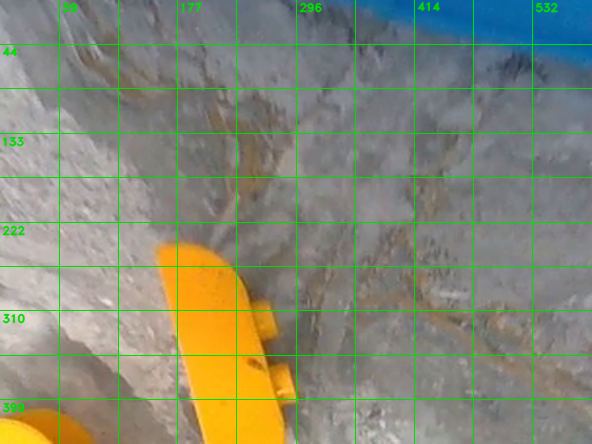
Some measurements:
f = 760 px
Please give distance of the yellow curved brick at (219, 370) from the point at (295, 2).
11.3 cm
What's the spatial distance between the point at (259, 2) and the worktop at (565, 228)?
10.7 cm
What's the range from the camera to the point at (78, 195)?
21.7 cm
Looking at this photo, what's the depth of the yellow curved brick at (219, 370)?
17.8 cm
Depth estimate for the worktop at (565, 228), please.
21.7 cm
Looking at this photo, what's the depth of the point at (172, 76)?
22.3 cm
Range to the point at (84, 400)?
20.8 cm
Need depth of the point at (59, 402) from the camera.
20.7 cm
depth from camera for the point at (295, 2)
22.7 cm
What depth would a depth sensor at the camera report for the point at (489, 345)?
21.2 cm
